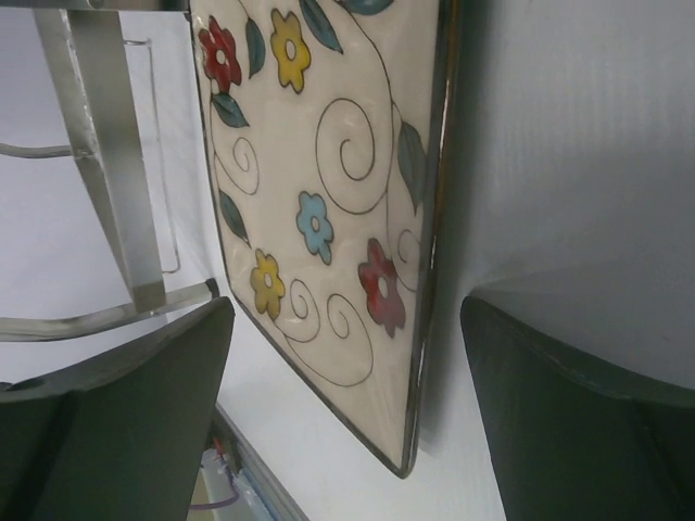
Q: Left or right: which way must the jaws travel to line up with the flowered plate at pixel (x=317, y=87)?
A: left
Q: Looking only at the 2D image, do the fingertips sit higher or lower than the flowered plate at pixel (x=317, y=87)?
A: lower
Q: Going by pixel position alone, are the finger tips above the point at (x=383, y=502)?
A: yes
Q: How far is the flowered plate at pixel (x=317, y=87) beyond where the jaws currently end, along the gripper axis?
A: 93 mm
